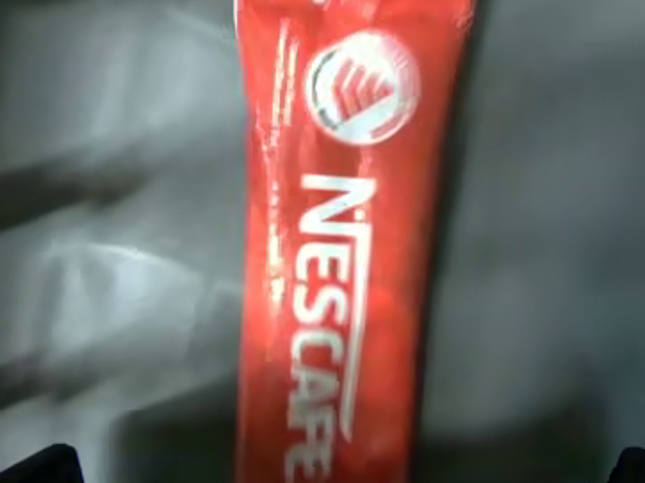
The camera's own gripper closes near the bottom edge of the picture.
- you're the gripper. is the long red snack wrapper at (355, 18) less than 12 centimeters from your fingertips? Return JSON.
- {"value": true}
